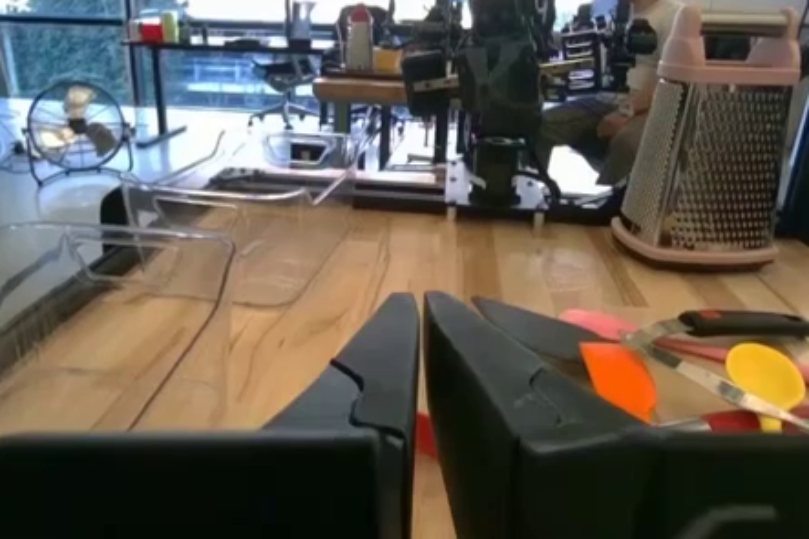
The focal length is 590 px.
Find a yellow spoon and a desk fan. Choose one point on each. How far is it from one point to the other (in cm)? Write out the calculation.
Yellow spoon: pixel (762, 371), depth ~ 38.4 cm
Desk fan: pixel (77, 130), depth ~ 399.4 cm
Difference in the image plane ~ 232.8 cm
Depth difference = 399.4 - 38.4 = 361.0 cm
Total distance = sqrt(difference in the image plane**2 + depth difference**2) = sqrt(232.8**2 + 361.0**2) = 429.6 cm
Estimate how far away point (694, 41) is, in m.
0.564
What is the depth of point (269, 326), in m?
0.489
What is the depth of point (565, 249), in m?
0.663
